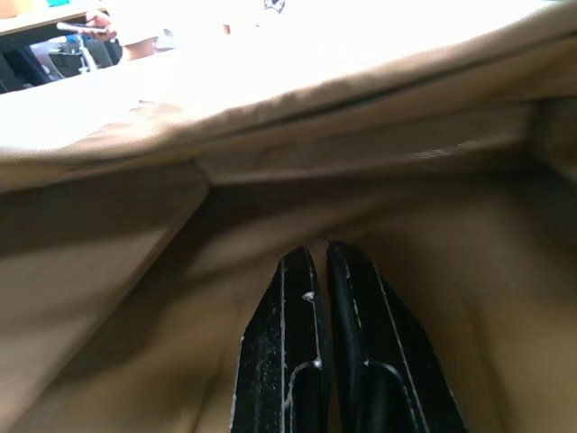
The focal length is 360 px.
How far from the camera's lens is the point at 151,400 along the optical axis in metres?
0.08

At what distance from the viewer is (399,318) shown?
2.67 inches

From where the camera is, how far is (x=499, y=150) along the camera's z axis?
107 millimetres

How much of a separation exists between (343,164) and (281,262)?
0.06 meters

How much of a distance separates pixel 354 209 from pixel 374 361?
6.2 cm

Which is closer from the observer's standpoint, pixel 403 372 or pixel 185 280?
pixel 403 372

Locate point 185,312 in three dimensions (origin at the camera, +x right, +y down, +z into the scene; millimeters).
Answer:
(-28, 28, 103)

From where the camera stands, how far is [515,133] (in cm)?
10.3

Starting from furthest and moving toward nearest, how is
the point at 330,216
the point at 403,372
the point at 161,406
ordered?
the point at 330,216, the point at 161,406, the point at 403,372

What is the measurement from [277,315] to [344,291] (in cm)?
1.5

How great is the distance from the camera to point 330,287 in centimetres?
8.2

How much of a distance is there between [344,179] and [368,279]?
0.06 meters

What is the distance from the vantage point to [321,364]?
6.1 cm

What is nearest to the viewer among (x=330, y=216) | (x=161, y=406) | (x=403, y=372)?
(x=403, y=372)

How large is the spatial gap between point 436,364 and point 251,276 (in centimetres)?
6.1

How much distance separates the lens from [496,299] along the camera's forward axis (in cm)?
8.6

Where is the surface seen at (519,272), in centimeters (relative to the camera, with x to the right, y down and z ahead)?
(6.1, 1.5, 9.0)

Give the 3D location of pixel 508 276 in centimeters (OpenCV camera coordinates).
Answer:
(5.8, 1.5, 9.0)

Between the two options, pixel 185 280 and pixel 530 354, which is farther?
pixel 185 280

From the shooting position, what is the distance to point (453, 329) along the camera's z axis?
0.08m

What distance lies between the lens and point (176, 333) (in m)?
0.10

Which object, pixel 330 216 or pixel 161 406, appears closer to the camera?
pixel 161 406
